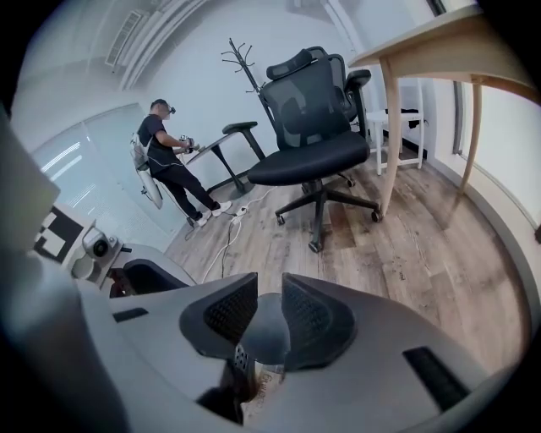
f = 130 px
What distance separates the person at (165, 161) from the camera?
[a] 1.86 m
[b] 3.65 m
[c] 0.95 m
[c]
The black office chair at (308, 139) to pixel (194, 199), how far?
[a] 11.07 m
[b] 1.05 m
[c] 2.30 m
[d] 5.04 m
[c]
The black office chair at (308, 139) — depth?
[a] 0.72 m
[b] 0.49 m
[a]
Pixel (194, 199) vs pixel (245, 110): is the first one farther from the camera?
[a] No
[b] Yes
[b]
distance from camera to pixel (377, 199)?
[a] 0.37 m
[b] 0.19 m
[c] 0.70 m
[c]
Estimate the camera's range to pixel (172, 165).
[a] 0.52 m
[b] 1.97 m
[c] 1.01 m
[c]
